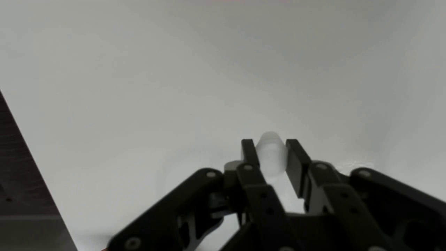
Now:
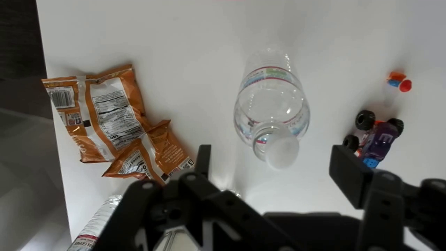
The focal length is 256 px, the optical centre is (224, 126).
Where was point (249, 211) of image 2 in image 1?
on the gripper
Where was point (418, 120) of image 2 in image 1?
out of view
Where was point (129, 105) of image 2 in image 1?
out of view
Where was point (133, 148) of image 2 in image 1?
out of view
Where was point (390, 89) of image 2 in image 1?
out of view
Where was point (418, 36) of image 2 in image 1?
out of view
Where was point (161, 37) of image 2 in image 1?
hidden
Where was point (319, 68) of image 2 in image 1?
[429, 171]
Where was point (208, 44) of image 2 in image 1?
hidden
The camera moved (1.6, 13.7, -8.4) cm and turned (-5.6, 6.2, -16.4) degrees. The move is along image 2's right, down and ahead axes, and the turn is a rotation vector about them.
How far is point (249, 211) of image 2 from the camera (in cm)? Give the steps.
Same point in image 1: it moves with the camera, so can't triangulate
Estimated depth ≈ 8.9 cm
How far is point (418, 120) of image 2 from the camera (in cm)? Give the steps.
Same point in image 1: out of view, so can't triangulate
Estimated depth ≈ 34.3 cm
